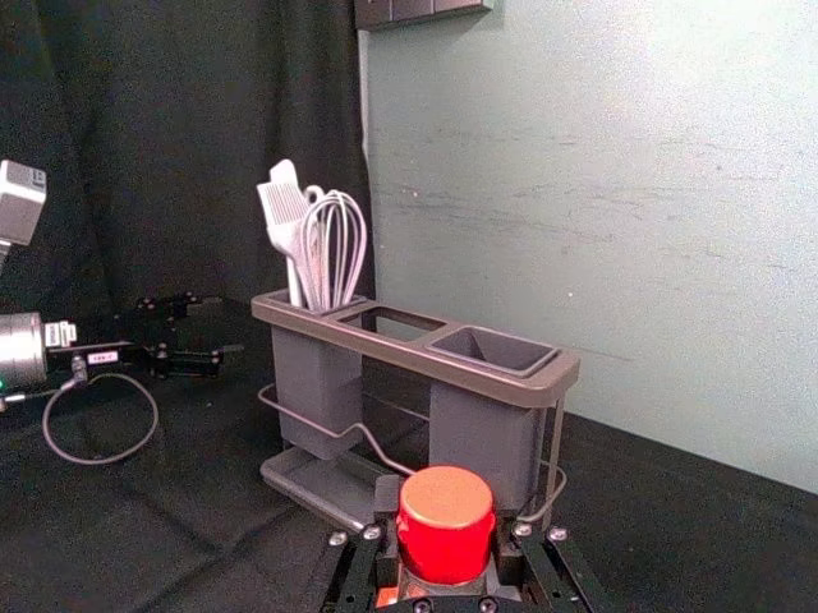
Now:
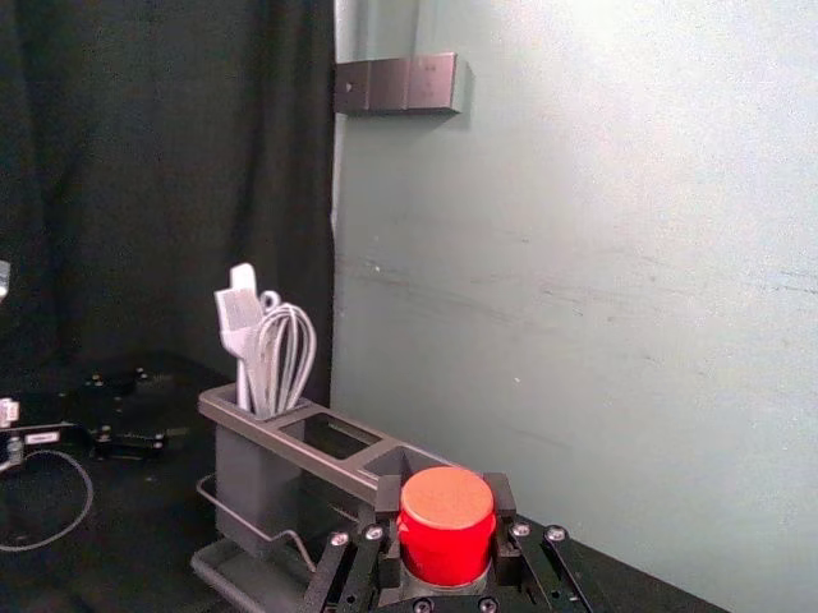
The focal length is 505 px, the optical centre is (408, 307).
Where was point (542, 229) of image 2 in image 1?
[591, 127]
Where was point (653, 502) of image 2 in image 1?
[723, 408]
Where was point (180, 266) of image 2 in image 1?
[216, 205]
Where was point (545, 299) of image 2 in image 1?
[597, 204]
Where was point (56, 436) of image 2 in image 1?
[116, 355]
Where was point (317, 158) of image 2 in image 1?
[343, 81]
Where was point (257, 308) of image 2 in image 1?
[302, 202]
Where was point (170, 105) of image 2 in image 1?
[187, 33]
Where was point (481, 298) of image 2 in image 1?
[527, 211]
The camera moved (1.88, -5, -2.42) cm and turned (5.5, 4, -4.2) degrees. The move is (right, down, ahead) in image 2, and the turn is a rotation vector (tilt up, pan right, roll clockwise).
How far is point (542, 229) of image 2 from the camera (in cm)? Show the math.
Same point in image 1: (591, 127)
Lens distortion: small
With the camera's turn undone = (591, 127) rotated by (-5.5, -4, 4.2) degrees = (558, 195)
Parallax in y = 195 - 229 = -34 px
Pixels from centre = 195 - 307 = -112 px
Depth = (focal length × move down - pixels from centre × move ahead) / parallax = (505 × (-5) - (-112) × (-2.42)) / (-34) = (-2525 - 271.04) / (-34) = -2796.04 / (-34) = 82.2 cm
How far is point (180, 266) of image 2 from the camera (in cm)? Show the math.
Same point in image 1: (216, 205)
Lens distortion: small
With the camera's turn undone = (216, 205) rotated by (-5.5, -4, 4.2) degrees = (184, 237)
Parallax in y = 237 - 266 = -29 px
Pixels from centre = 237 - 307 = -70 px
Depth = (focal length × move down - pixels from centre × move ahead) / parallax = (505 × (-5) - (-70) × (-2.42)) / (-29) = (-2525 - 169.4) / (-29) = -2694.4 / (-29) = 92.9 cm
